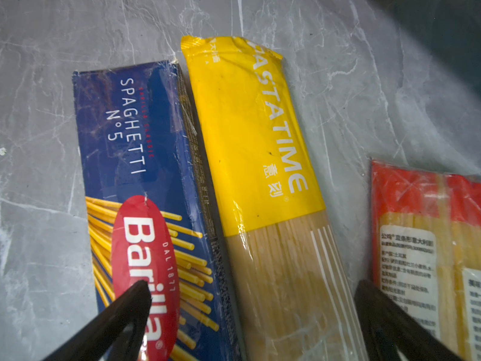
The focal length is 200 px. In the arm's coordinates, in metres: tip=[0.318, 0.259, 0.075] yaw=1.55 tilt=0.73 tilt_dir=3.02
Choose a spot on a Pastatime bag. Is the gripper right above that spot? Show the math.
Pastatime bag: pixel (248, 140)
Going straight down, the gripper lands at: (247, 274)
Offset right in the picture ≈ 0.000 m
Offset up in the picture ≈ 0.084 m
Picture right, in the arm's axes = (cos(yaw), sin(yaw)) = (cos(1.55), sin(1.55)) = (0.021, 1.000)
Picture up, in the arm's axes = (-sin(yaw), cos(yaw)) = (-1.000, 0.021)
Move = offset right * picture right + offset up * picture up = 0.000 * (0.021, 1.000) + 0.084 * (-1.000, 0.021) = (-0.084, 0.002) m
New position = tip + move = (0.318, 0.259) + (-0.084, 0.002) = (0.234, 0.261) m
Length of the move = sqrt((-0.084)^2 + 0.002^2) = 0.084 m
Lined up (within 0.02 m)? 0.084 >= 0.02, so no
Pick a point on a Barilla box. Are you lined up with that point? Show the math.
Barilla box: pixel (136, 156)
Going straight down, the gripper lands at: (247, 274)
Offset right in the picture ≈ -0.071 m
Offset up in the picture ≈ 0.069 m
Picture right, in the arm's axes = (cos(yaw), sin(yaw)) = (cos(1.55), sin(1.55)) = (0.021, 1.000)
Picture up, in the arm's axes = (-sin(yaw), cos(yaw)) = (-1.000, 0.021)
Move = offset right * picture right + offset up * picture up = -0.071 * (0.021, 1.000) + 0.069 * (-1.000, 0.021) = (-0.070, -0.070) m
New position = tip + move = (0.318, 0.259) + (-0.070, -0.070) = (0.248, 0.189) m
Length of the move = sqrt((-0.070)^2 + (-0.070)^2) = 0.099 m
Lined up (within 0.02 m)? 0.099 >= 0.02, so no
